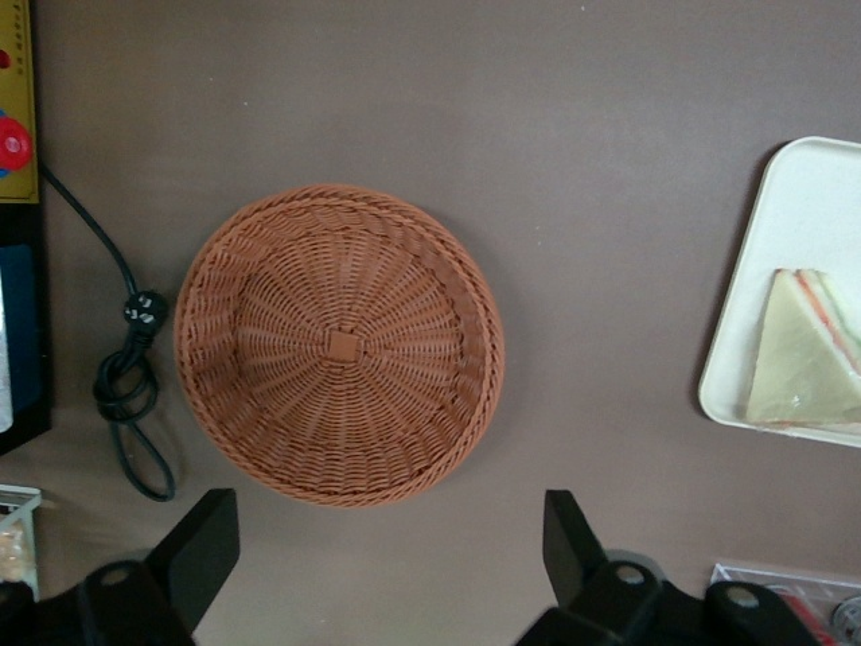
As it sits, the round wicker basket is 60 millimetres tall.
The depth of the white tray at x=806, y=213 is 460 millimetres.
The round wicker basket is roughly 289 millimetres across.
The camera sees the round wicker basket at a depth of 493 millimetres.
